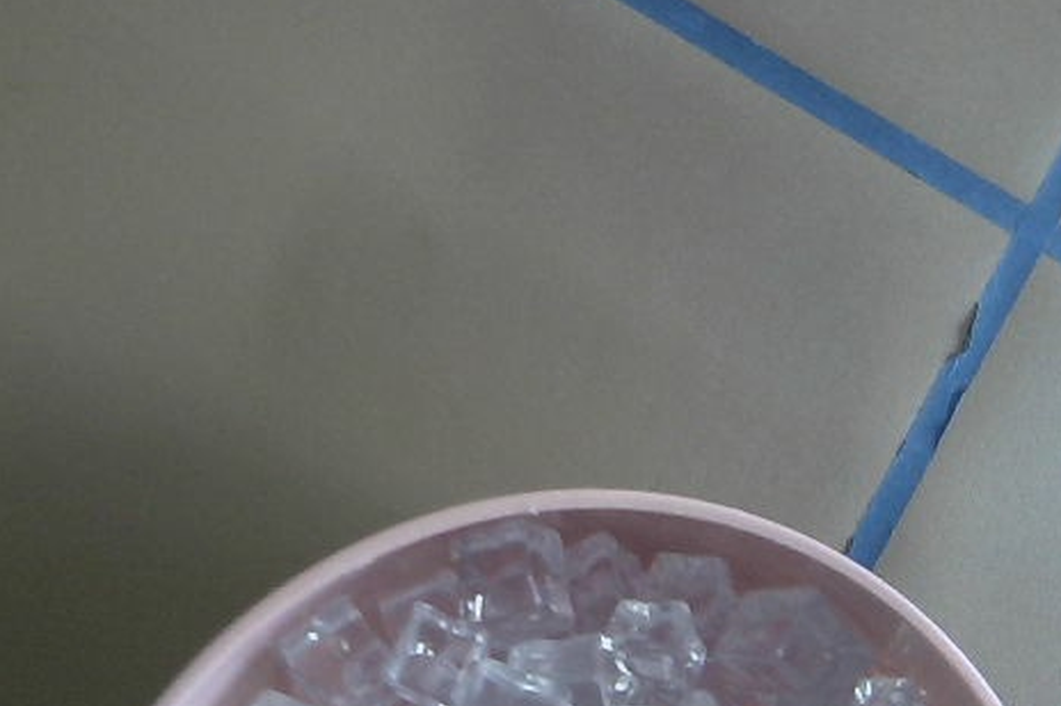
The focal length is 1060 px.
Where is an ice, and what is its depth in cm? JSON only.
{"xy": [657, 647], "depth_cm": 24.1}
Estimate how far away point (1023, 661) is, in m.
0.32
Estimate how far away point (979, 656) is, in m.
0.31
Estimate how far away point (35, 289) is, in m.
0.29
